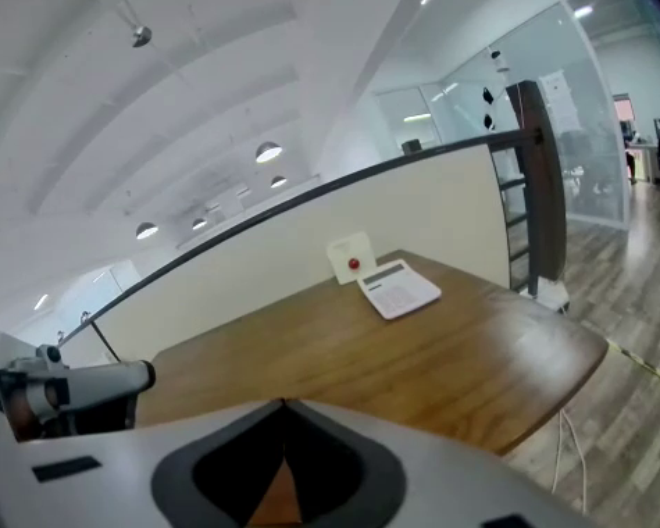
How much distance separates the camera from the spot at pixel (131, 156)?
[A] 5.46 m
[B] 11.98 m
[C] 2.49 m
[D] 26.26 m
[C] 2.49 m
Is the spot at pixel (325, 332) in excess of 0.2 m from the lens?
[A] Yes
[B] No
[A] Yes
For the log: distance between the spot at pixel (445, 268) and the spot at pixel (325, 332)?
[A] 0.31 m
[B] 0.15 m
[C] 0.08 m
[D] 0.62 m
[A] 0.31 m
in the picture how much farther away the spot at pixel (364, 225) is than the spot at pixel (445, 268)
[A] 0.20 m
[B] 0.34 m
[A] 0.20 m
How far from the camera would you say the spot at pixel (167, 223) is?
[A] 3.64 m
[B] 1.65 m
[C] 2.45 m
[A] 3.64 m
For this image, determine the depth of the spot at pixel (138, 145).
[A] 1.13 m
[B] 2.43 m
[B] 2.43 m
How far from the camera would you say the spot at pixel (273, 174) is?
[A] 7.25 m
[B] 4.33 m
[B] 4.33 m
